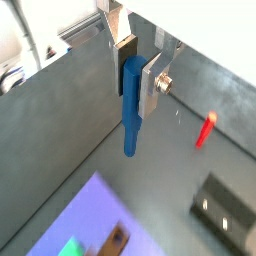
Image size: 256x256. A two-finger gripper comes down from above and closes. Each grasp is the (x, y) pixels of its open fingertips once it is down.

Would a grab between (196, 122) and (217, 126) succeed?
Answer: Yes

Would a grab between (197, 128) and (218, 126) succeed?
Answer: Yes

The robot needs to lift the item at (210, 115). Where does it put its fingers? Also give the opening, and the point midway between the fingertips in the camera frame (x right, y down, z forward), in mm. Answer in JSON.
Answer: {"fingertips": [[200, 121], [214, 132]], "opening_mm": 42, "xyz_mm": [224, -5, 423]}

